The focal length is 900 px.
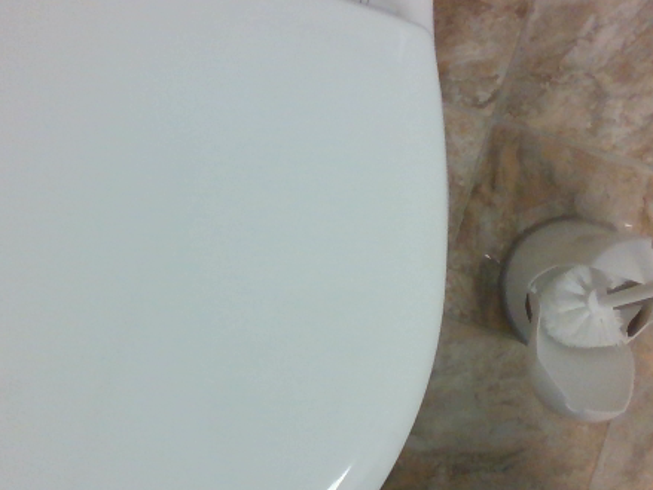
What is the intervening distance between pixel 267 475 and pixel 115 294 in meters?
0.118

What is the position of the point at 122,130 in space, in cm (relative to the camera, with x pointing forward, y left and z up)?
(45.8, 10.4, 5.9)

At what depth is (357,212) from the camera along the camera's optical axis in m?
0.461

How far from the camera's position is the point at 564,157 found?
898mm

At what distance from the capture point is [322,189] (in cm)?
46.0

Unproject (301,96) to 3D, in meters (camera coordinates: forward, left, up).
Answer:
(0.465, 0.013, 0.076)

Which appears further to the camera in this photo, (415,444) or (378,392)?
(415,444)

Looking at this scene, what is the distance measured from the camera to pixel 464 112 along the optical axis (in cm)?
89.7

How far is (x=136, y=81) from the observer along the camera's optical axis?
46.3 centimetres

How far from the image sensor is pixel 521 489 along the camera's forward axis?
878mm

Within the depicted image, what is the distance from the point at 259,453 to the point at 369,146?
6.49 inches

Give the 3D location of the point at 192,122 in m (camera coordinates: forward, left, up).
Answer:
(0.461, 0.069, 0.063)

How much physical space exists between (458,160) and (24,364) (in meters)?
0.549

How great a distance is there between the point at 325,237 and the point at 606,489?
55.7 centimetres

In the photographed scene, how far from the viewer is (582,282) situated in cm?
78.4

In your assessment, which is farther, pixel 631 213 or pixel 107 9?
pixel 631 213

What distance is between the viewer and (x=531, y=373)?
30.84 inches

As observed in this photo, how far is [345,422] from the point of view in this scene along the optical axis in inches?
17.68

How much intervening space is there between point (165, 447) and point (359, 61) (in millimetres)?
219

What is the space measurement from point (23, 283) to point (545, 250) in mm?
519
